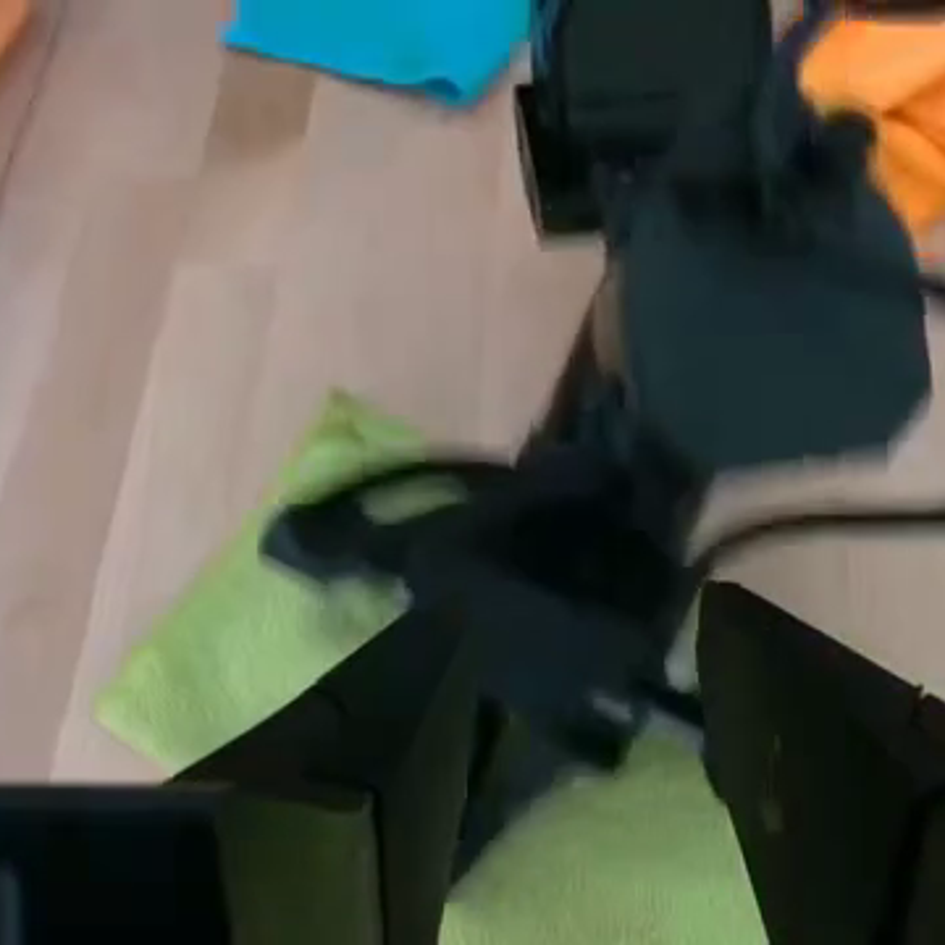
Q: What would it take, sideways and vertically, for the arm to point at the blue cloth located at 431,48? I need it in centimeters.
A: left by 5.2 centimeters; up by 11.2 centimeters
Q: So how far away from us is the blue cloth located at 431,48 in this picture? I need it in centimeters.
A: 40.6 centimeters
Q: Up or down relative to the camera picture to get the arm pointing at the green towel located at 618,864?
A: down
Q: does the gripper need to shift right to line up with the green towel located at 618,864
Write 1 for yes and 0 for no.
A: 1
